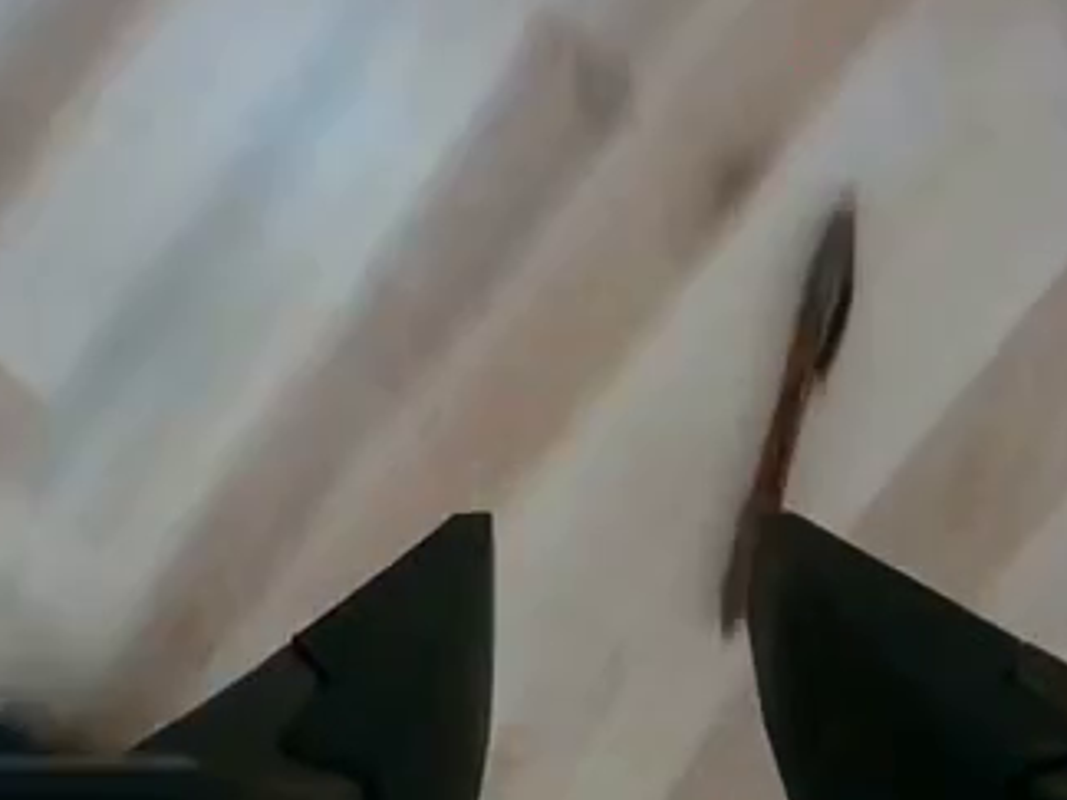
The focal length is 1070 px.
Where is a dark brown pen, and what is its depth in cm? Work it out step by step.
Position in the image: (828, 288)
Edges: (736, 626), (852, 207)
Size in pixels = √((852 − 736)² + (626 − 207)²) = 435 px
True size ≈ 13.4 cm
Distance = focal length × true size ÷ size in pixels = 1070 × 13.4 ÷ 435 = 33.0 cm
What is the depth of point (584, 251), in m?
0.32
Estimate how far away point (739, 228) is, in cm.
32.1
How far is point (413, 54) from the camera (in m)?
0.32
